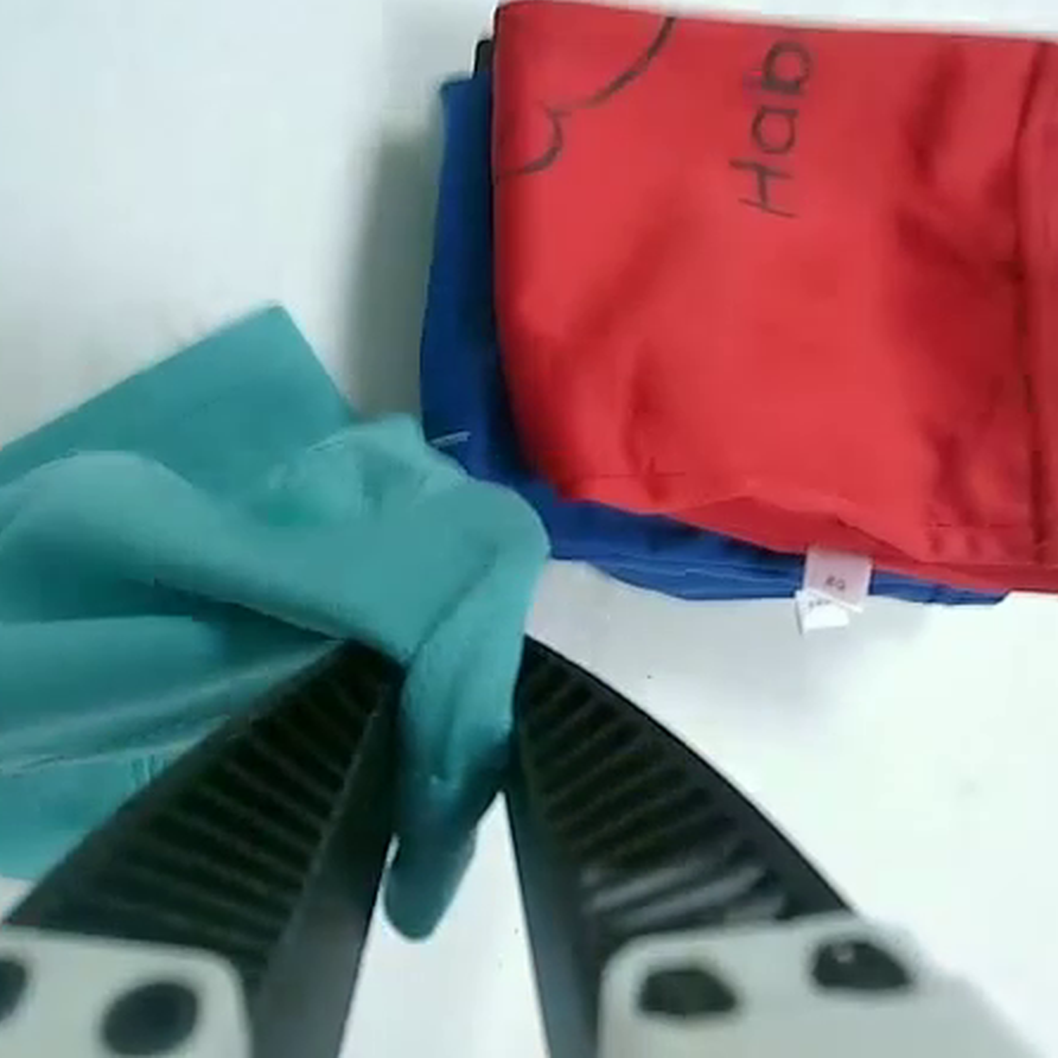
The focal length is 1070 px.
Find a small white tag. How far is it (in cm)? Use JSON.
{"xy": [836, 572], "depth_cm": 24.6}
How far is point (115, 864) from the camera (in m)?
0.09
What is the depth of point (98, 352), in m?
0.29
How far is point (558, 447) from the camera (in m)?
0.23
